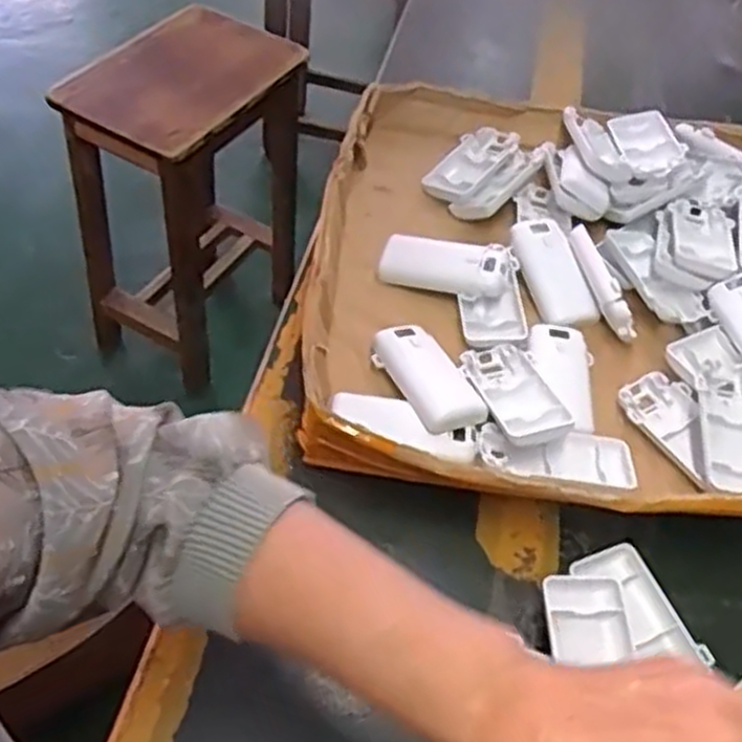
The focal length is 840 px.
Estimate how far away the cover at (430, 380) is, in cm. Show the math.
Edges: (388, 328), (464, 429)
Physical span ≈ 8.3 cm
Span in pixels = √((464 − 388)² + (429 − 328)²) = 126 px
Distance from the camera = focal length × physical span ÷ span in pixels = 840 × 8.3 ÷ 126 = 55.3 cm
